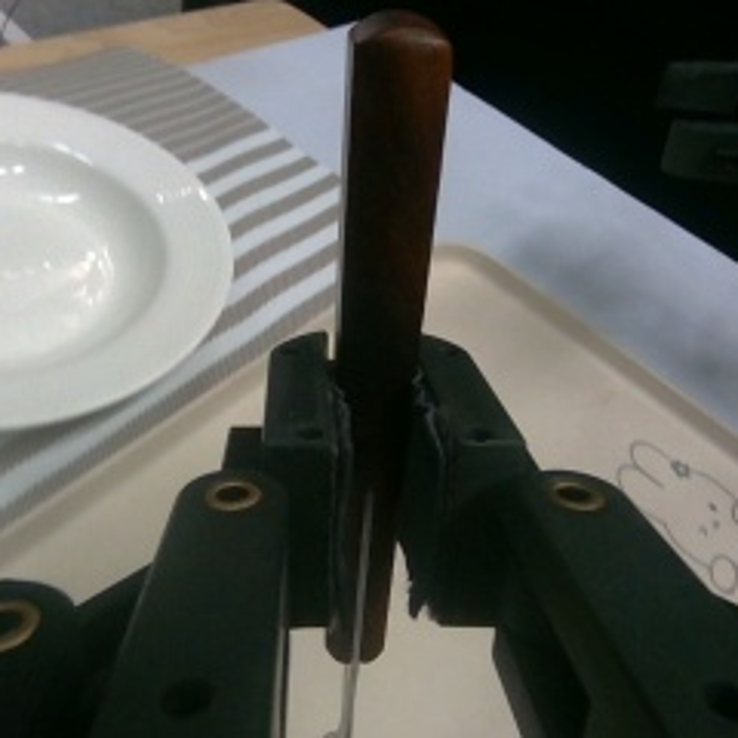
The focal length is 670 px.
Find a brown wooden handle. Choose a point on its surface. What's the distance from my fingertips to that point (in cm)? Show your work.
Where the fingertips would meet: pixel (358, 414), depth ≈ 11.4 cm
Brown wooden handle: pixel (398, 63), depth ≈ 7.1 cm
Ahead = object depth - fingertip depth = 7.1 - 11.4 = -4.3 cm
Right of the fingertips ≈ 0.1 cm
Down from the fingertips ≈ -4.0 cm
Distance = sqrt(ahead^2 + right^2 + down^2) = sqrt((-4.3)^2 + 0.1^2 + (-4.0)^2) = 5.9 cm
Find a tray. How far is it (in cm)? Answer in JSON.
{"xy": [607, 422], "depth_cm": 36.5}
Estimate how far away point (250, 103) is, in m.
0.483
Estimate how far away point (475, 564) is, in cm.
7.8
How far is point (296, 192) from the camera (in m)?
0.425
